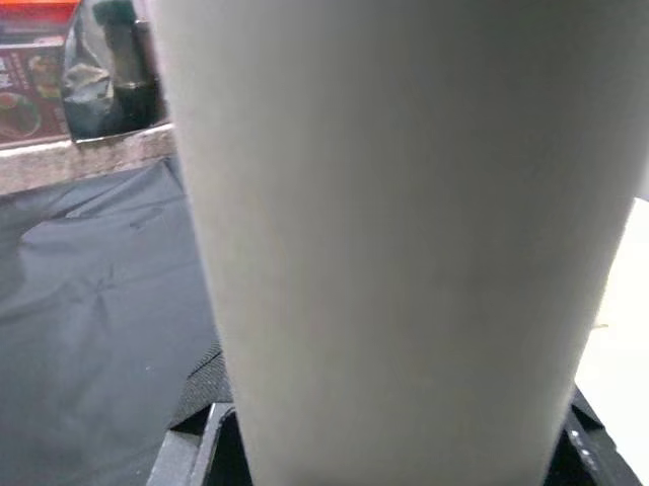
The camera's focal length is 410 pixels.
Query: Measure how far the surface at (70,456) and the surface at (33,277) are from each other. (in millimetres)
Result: 234
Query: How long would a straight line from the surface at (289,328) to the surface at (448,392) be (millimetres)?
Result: 21
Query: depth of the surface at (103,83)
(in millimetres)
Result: 912
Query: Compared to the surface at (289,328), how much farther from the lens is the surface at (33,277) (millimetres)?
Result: 356
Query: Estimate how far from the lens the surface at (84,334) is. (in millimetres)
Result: 327
